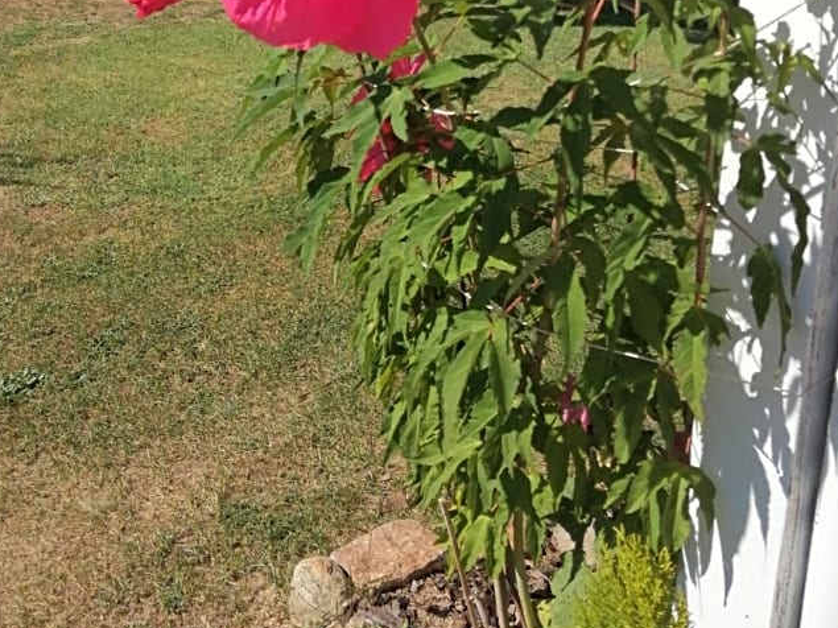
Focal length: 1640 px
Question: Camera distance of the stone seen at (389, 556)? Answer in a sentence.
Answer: From the lens, the stone seen at (389, 556) is about 2425 millimeters away.

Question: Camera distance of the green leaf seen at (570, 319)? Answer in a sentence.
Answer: From the lens, the green leaf seen at (570, 319) is about 1586 millimeters away.

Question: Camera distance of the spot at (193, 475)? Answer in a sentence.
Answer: From the lens, the spot at (193, 475) is about 2838 millimeters away.

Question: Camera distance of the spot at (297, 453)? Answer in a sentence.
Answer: From the lens, the spot at (297, 453) is about 2925 millimeters away.

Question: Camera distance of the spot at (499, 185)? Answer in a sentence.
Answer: From the lens, the spot at (499, 185) is about 1614 millimeters away.

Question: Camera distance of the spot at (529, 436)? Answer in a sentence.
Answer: From the lens, the spot at (529, 436) is about 1724 millimeters away.

